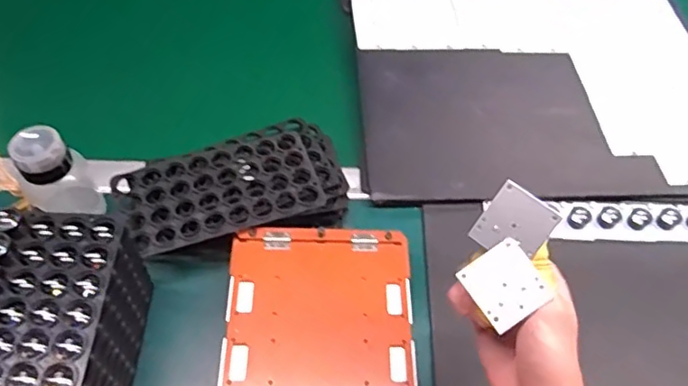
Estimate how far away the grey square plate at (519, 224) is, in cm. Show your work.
Opposite edges: (528, 191), (486, 249)
Actual size ≈ 4.9 cm
Apparent size = √((528 − 486)² + (249 − 191)²) = 72 px
Focal length ≈ 570 px
Depth = focal length × actual size / apparent size = 570 × 4.9 / 72 = 38.8 cm
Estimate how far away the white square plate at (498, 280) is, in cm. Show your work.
Opposite edges: (482, 319), (545, 274)
Actual size ≈ 5.1 cm
Apparent size = √((545 − 482)² + (319 − 274)²) = 77 px
Depth = focal length × actual size / apparent size = 570 × 5.1 / 77 = 37.8 cm
